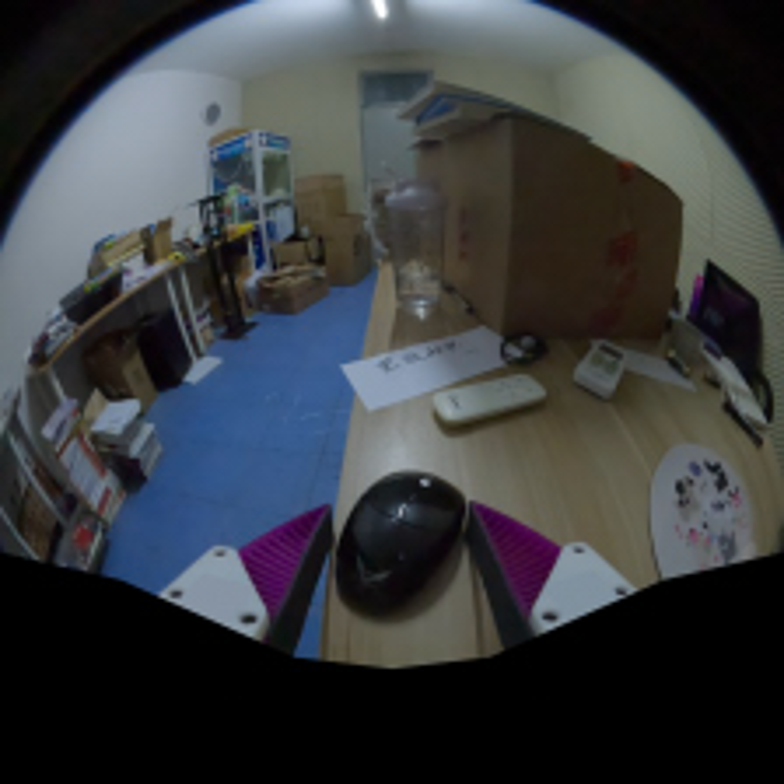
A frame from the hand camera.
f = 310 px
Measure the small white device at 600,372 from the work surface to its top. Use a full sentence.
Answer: The small white device at 600,372 rises 0.7 in from the work surface.
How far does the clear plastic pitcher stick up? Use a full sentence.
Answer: The clear plastic pitcher stands 7.7 in high.
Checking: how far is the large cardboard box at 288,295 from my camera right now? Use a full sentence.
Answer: The large cardboard box at 288,295 is at a depth of 91.3 in.
